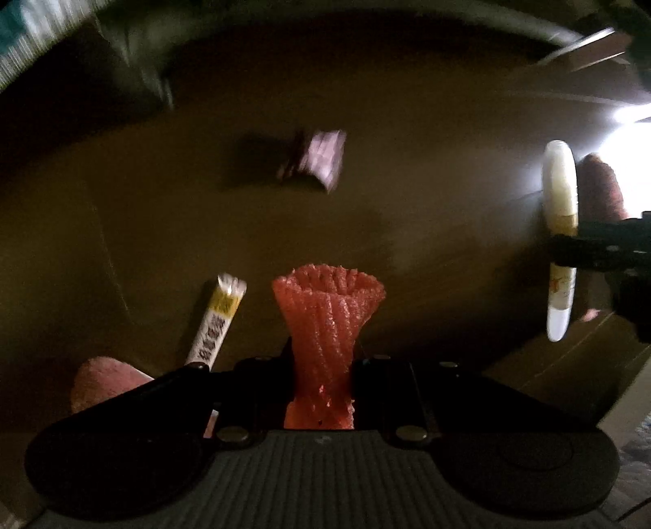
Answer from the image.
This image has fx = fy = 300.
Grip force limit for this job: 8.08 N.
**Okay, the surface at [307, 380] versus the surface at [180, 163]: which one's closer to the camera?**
the surface at [307, 380]

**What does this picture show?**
A dark gripper holds a reddish, ridged, flared object over a dim brown surface, with a shiny pinkish wrapped item and slim white-and-yellow sticks nearby.

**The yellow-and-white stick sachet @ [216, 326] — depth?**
26.5 cm

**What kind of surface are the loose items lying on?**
They are lying on a dark brown, smooth surface in dim light.

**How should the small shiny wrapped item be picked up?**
Gently, with a light pinch

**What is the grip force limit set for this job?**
The grip force limit is 8.08 N.

